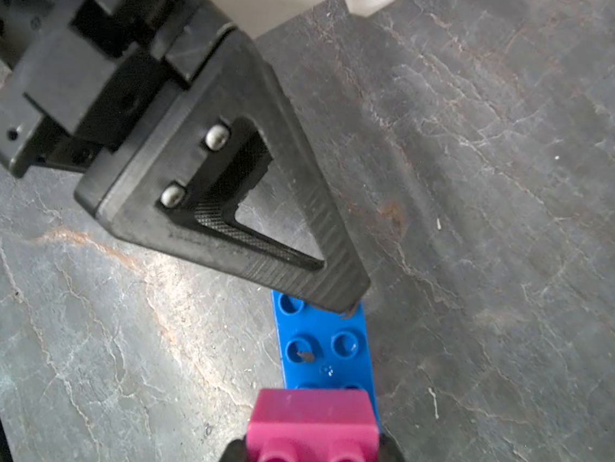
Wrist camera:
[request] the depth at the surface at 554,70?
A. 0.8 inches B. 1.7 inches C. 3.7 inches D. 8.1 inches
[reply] D
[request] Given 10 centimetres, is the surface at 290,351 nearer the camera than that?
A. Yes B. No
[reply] B
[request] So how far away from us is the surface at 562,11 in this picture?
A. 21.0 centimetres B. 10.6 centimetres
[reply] A
